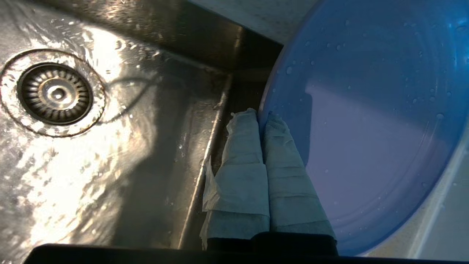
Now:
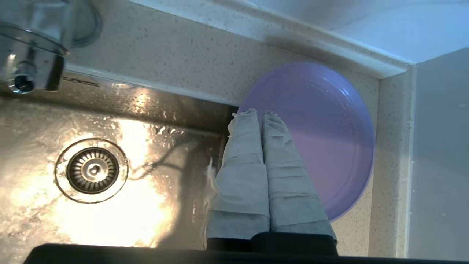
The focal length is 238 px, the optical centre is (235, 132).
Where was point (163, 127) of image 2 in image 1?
[154, 48]
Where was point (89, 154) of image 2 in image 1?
[50, 72]
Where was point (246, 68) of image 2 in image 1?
out of view
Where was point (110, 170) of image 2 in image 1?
[80, 97]
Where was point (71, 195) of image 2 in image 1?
[27, 124]
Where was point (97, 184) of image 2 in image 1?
[63, 113]
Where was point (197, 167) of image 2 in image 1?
[193, 106]
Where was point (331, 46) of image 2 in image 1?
out of view
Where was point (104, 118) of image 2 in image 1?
[70, 22]
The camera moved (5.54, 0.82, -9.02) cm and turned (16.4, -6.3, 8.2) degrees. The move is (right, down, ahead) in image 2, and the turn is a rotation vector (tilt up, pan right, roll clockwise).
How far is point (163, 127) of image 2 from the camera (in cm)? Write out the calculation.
Same point in image 1: (154, 48)
Lens distortion: small
Without the rotation = (154, 48) rotated by (-16.4, 6.3, -8.2) degrees = (180, 130)
Disparity in x = 180 - 163 = 17 px
Pixels from centre = 180 - 235 = -55 px
Depth = (focal length · move right - pixels from centre · move ahead) / disparity = (238 · 5.54 - (-55) · (-9.02)) / 17 = (1318.52 - 496.1) / 17 = 822.42 / 17 = 48.4 cm
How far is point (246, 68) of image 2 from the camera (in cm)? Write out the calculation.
Same point in image 1: out of view, so can't triangulate
Depth ≈ 30.2 cm
